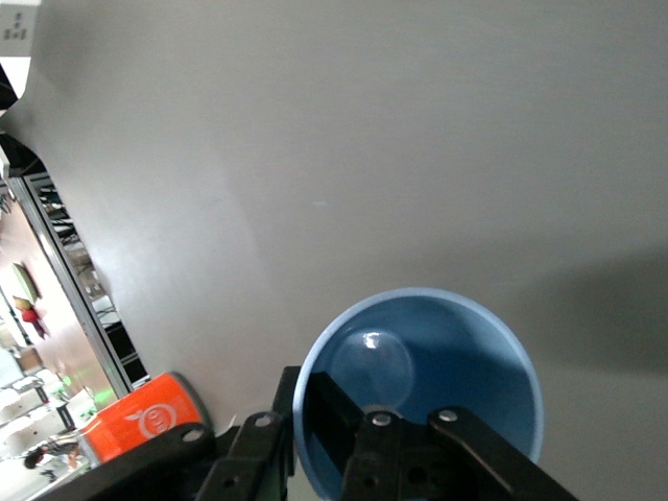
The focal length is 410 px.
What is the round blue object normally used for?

Holding drinks

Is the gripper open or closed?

The gripper is open, with its two fingers spread apart.

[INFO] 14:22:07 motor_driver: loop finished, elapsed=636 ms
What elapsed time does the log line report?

636 ms

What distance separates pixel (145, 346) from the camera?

100.6 cm.

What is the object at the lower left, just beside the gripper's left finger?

It is an orange container with a white fruit logo on its side.

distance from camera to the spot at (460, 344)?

Somewhere near 16.9 cm.

